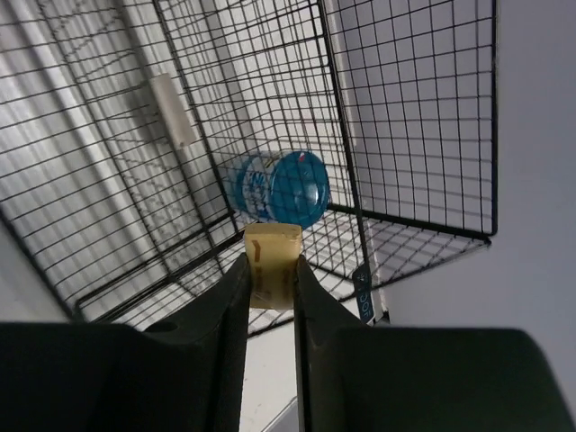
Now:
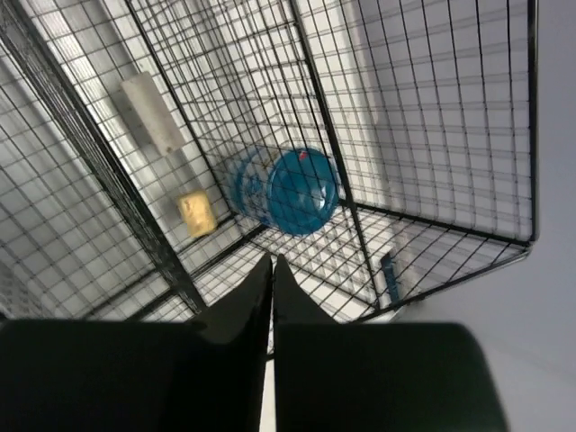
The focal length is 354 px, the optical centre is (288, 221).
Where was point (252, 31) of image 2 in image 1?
[263, 49]
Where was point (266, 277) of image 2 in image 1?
on the gripper
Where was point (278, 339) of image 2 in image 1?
on the gripper
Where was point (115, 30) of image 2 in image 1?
[144, 34]
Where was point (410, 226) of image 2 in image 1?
[391, 228]
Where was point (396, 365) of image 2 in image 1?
on the gripper
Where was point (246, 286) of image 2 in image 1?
on the gripper
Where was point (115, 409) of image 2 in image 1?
on the gripper
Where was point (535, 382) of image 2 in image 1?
hidden
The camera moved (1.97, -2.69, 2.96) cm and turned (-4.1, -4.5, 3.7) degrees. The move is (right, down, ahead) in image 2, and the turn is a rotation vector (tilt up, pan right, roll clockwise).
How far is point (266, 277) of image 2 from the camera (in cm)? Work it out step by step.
In image 1: it moves with the camera, so can't triangulate
Estimated depth ≈ 11.5 cm
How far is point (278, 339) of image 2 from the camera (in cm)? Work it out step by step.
In image 1: it moves with the camera, so can't triangulate
Estimated depth ≈ 3.3 cm
